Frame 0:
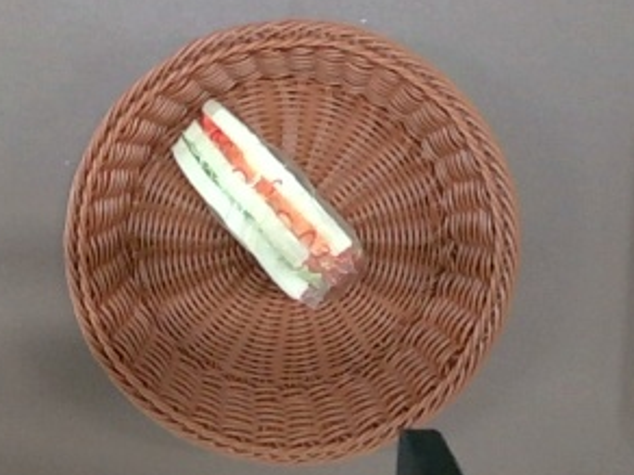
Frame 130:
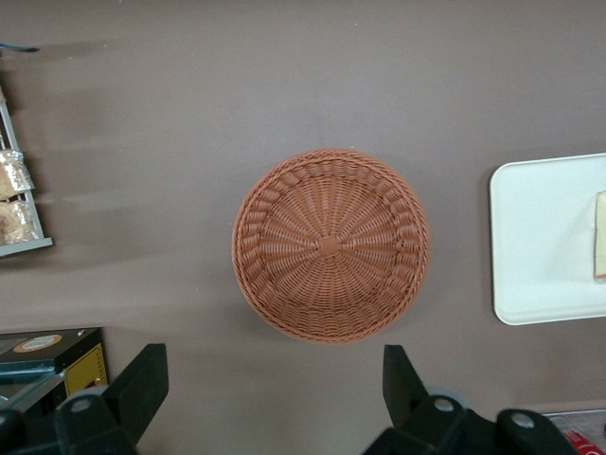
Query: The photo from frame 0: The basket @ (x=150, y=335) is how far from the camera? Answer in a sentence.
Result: Judging by eye, the basket @ (x=150, y=335) is 58.4 centimeters from the camera.
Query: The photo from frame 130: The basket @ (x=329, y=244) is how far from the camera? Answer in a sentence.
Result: The depth at the basket @ (x=329, y=244) is 58.5 centimeters.
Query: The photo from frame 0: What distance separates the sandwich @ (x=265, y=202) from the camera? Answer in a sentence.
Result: The range from the camera to the sandwich @ (x=265, y=202) is 49.5 centimeters.
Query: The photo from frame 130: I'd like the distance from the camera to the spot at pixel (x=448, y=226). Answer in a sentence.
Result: The distance from the camera to the spot at pixel (x=448, y=226) is 59.1 centimeters.
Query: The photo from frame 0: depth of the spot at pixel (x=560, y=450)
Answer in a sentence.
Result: Seen from the camera, the spot at pixel (x=560, y=450) lies at a depth of 65.1 centimeters.
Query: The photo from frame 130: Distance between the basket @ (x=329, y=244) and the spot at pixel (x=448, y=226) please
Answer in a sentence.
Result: distance from the basket @ (x=329, y=244) to the spot at pixel (x=448, y=226) is roughly 19.4 centimeters
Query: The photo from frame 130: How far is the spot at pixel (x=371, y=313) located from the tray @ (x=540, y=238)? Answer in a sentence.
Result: The segment joining the spot at pixel (x=371, y=313) and the tray @ (x=540, y=238) has a length of 29.9 centimeters.
